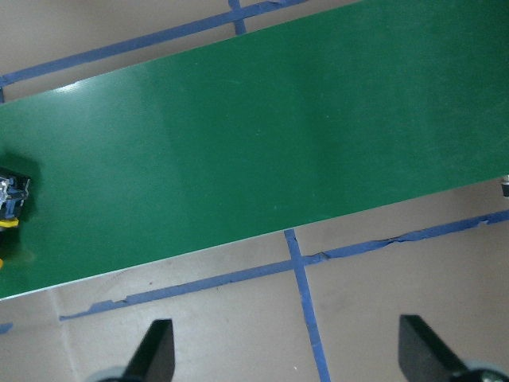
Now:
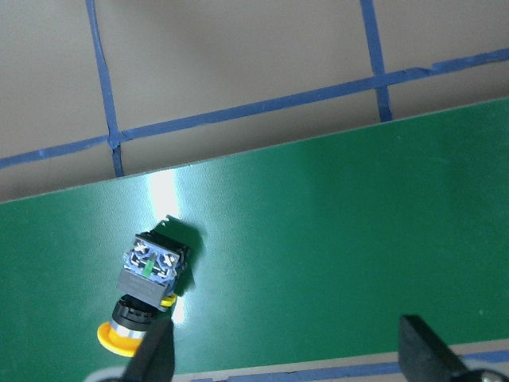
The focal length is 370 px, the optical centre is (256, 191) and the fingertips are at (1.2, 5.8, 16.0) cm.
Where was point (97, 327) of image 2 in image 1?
out of view
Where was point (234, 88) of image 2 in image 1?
[106, 28]
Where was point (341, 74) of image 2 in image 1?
[203, 10]
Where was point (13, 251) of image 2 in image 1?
out of view
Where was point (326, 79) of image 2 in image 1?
[190, 15]
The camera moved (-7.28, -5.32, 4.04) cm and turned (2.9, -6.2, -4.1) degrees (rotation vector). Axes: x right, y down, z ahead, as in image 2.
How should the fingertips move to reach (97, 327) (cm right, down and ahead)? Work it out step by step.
Match in image 1: out of view, so can't triangulate
Depth by eye ~ 27.9 cm
Right of the camera = (x - centre x) * depth / focal length = (97 - 256) * 27.9 / 370 = -12.0 cm
Down from the camera = (y - centre y) * depth / focal length = (327 - 191) * 27.9 / 370 = 10.3 cm
Offset = (right, down, depth) - fingertips = (-12.0, 10.3, 27.9) - (1.2, 5.8, 16.0) = (-13.2, 4.5, 11.9) cm
Between the fingers? no
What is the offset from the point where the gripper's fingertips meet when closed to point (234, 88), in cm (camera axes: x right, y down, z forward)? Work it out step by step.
Match in image 1: (106, 28)
Lens distortion: small
With the camera's turn undone = (106, 28) rotated by (-2.9, 6.2, 4.1) degrees = (164, 47)
Disparity in x = 164 - 234 = -70 px
Pixels from centre = 164 - 256 = -92 px
Depth = (focal length * move right - pixels from centre * move ahead) / disparity = (370 * (-7.28) - (-92) * 4.04) / (-70) = (-2693.6 - (-371.68)) / (-70) = -2321.92 / (-70) = 33.2 cm
Right of the camera = (x - centre x) * depth / focal length = (234 - 256) * 33.2 / 370 = -2.0 cm
Down from the camera = (y - centre y) * depth / focal length = (88 - 191) * 33.2 / 370 = -9.2 cm
Offset = (right, down, depth) - fingertips = (-2.0, -9.2, 33.2) - (1.2, 5.8, 16.0) = (-3.2, -15.0, 17.2) cm
Between the fingers? no
